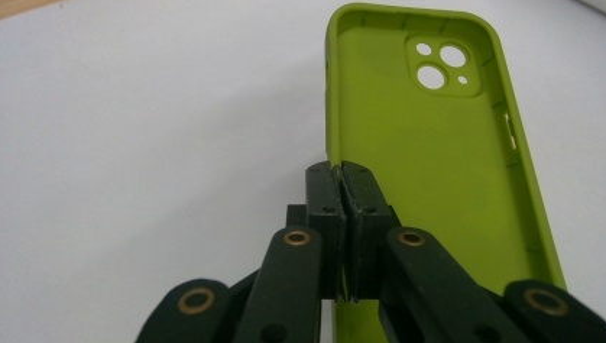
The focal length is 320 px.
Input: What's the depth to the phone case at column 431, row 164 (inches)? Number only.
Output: 4.1
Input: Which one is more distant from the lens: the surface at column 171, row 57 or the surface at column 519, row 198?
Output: surface at column 171, row 57
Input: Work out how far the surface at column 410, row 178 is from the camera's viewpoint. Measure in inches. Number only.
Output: 4.0
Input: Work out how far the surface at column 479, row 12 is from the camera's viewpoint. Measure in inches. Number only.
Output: 10.7
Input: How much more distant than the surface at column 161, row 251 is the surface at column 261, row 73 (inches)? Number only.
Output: 2.5
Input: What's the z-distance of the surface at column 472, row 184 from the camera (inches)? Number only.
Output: 4.0
